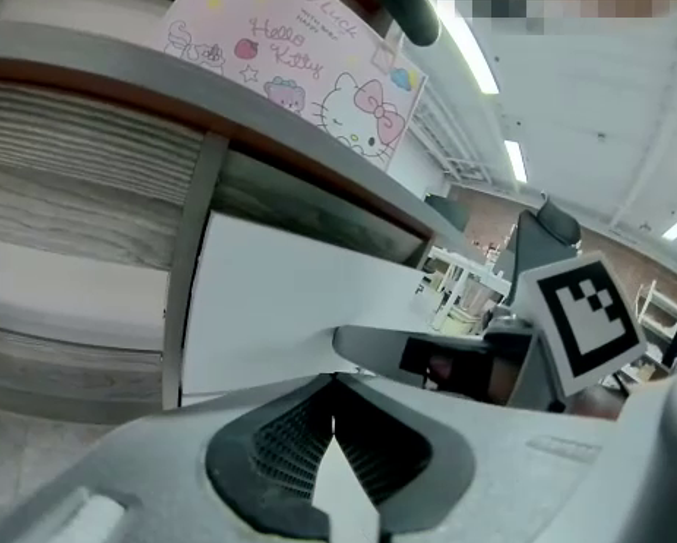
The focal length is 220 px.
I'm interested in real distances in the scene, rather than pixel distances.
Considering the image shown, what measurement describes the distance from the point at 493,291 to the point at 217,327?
2.430 m

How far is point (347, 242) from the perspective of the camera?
7.31 inches

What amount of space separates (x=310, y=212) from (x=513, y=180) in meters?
5.214

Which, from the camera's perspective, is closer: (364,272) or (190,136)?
(190,136)

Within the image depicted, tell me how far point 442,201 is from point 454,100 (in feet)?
5.457

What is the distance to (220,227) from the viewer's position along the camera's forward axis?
9.7 cm

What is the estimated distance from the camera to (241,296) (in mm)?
118

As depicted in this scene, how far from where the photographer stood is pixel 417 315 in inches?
93.83

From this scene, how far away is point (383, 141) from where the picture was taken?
30.5 centimetres

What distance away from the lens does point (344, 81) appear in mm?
239

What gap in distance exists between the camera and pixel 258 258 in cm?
11.5

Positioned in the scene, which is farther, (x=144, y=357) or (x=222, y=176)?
(x=144, y=357)

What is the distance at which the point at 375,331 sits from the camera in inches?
5.26

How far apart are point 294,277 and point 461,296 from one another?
2.514 metres

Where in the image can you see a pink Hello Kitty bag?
[299,43]

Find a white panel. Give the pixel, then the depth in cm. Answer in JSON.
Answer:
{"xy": [299, 305], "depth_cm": 14.4}

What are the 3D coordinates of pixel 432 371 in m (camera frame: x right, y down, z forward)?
(0.051, 0.055, 0.110)

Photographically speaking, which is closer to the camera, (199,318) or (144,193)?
(144,193)

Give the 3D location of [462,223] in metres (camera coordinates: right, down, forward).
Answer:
(1.342, -0.517, 2.164)
